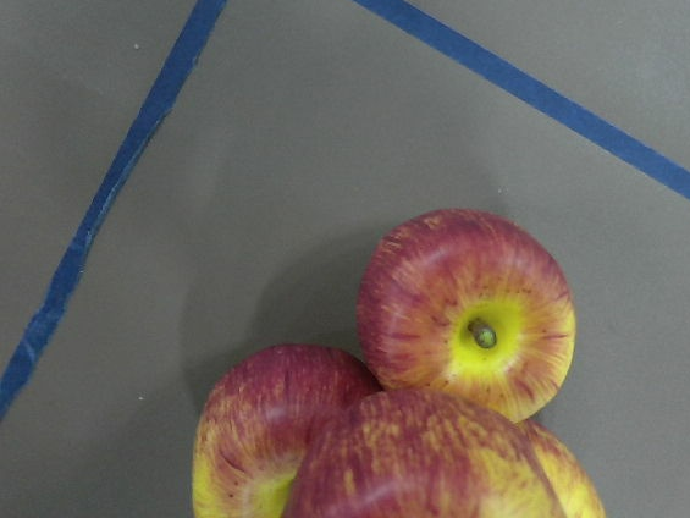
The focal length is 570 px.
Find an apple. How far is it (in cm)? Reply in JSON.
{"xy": [468, 315], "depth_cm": 16.8}
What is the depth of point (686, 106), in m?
0.227
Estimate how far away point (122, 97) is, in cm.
20.7
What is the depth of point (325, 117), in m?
0.214
